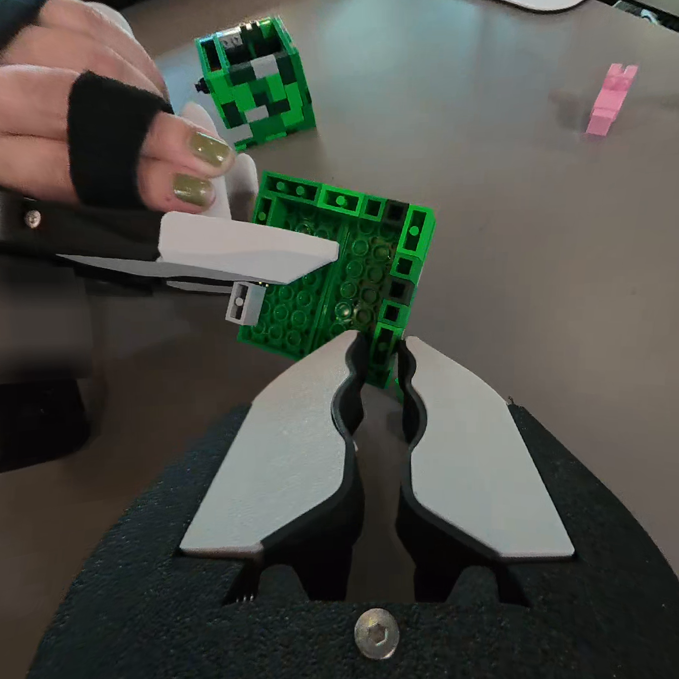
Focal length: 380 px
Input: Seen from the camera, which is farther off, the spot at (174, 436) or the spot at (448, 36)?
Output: The spot at (448, 36).
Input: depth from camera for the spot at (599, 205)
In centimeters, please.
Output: 22 centimetres.
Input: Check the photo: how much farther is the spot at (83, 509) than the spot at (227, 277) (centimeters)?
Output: 4 centimetres.
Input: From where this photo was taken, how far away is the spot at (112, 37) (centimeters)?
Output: 16 centimetres.
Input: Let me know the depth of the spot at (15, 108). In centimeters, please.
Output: 14 centimetres.
